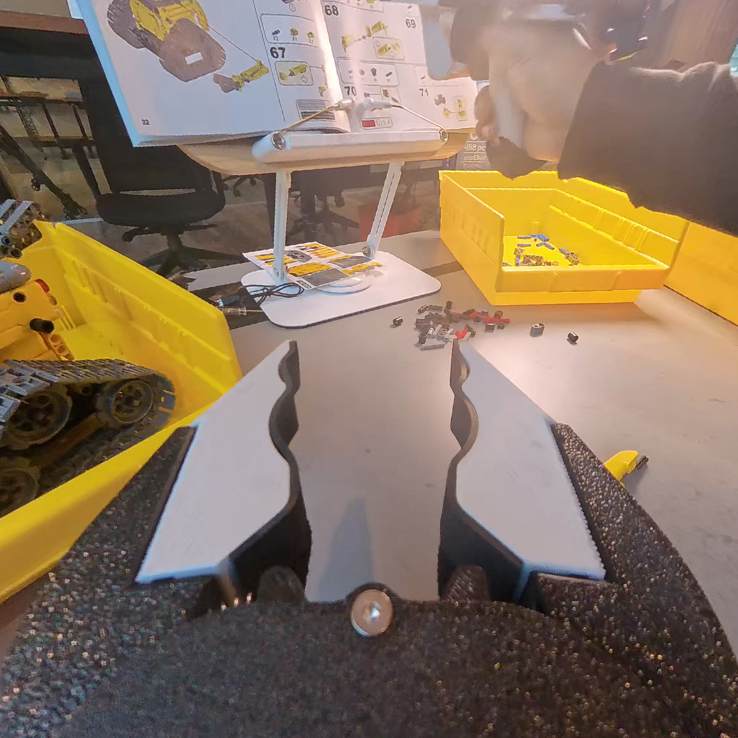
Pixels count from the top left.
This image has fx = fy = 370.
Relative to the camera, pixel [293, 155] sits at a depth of 32 cm.
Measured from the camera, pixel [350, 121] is 35 cm away.
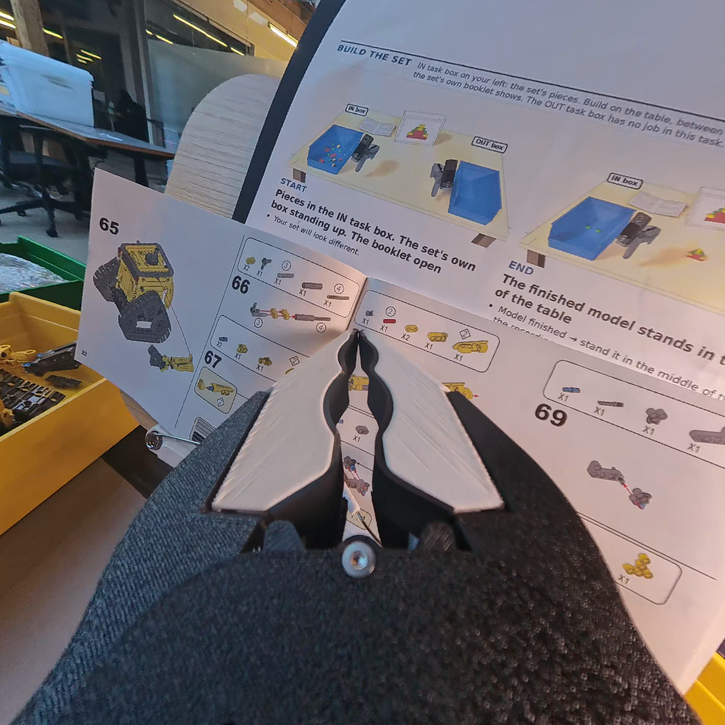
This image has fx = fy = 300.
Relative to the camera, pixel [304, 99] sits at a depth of 17 cm.
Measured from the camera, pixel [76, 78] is 272 cm away.
